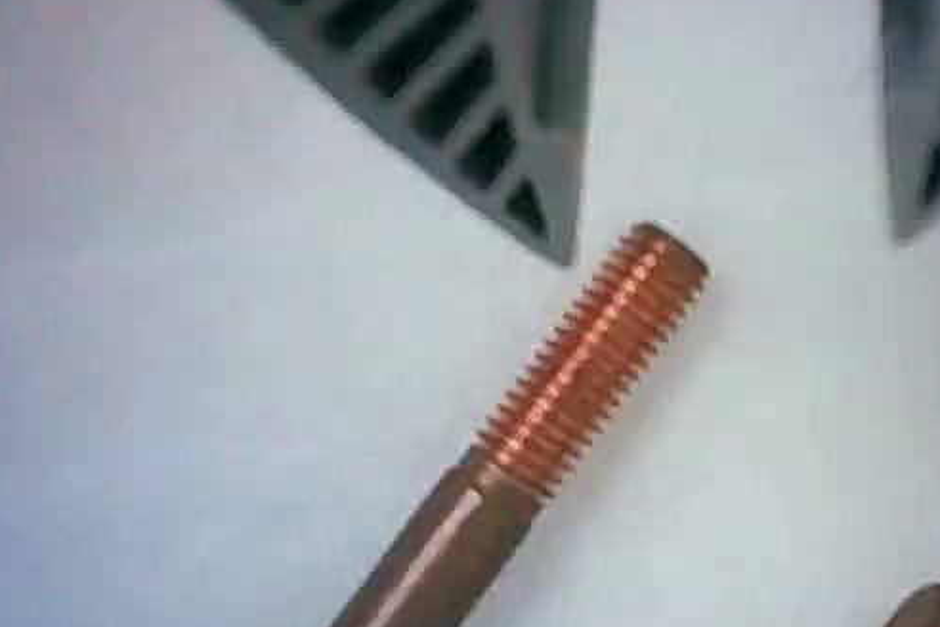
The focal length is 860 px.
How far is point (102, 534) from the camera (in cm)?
20.5
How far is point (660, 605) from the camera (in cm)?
18.9
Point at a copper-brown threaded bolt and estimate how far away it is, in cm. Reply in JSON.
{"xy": [627, 308], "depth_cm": 16.8}
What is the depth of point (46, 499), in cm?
20.8
